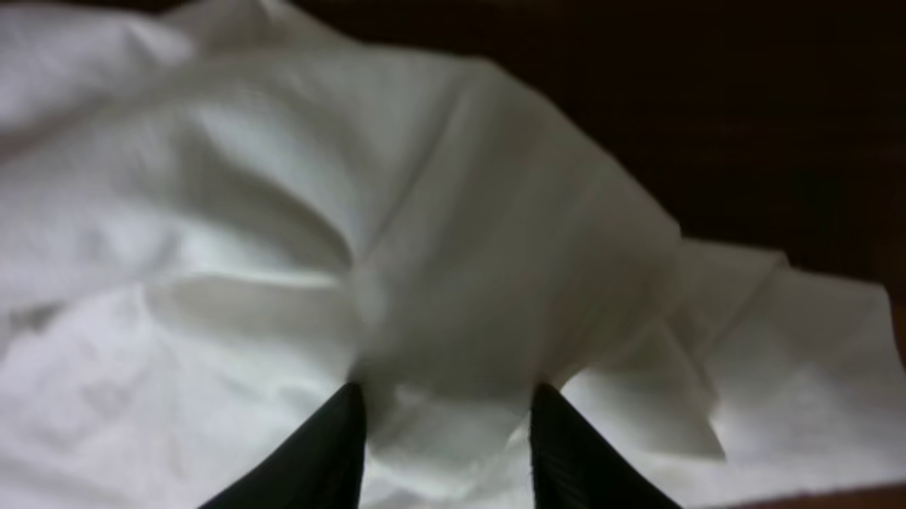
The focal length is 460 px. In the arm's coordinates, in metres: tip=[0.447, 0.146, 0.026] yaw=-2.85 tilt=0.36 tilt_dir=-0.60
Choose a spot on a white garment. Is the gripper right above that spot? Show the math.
White garment: pixel (309, 211)
Going straight down, the gripper lands at: (456, 403)
Offset right in the image ≈ -0.033 m
Offset up in the image ≈ 0.042 m
Image right, in the arm's axes = (cos(yaw), sin(yaw)) = (cos(-2.85), sin(-2.85)) = (-0.958, -0.287)
Image up, in the arm's axes = (-sin(yaw), cos(yaw)) = (0.287, -0.958)
Move = offset right × image right + offset up × image up = -0.033 × (-0.958, -0.287) + 0.042 × (0.287, -0.958) = (0.044, -0.031) m
Target = tip + move = (0.447, 0.146) + (0.044, -0.031) = (0.491, 0.115) m
Distance to move = √(0.044² + (-0.031)²) = 0.054 m
Lined up (within 0.02 m)? 0.054 ≥ 0.02, so no
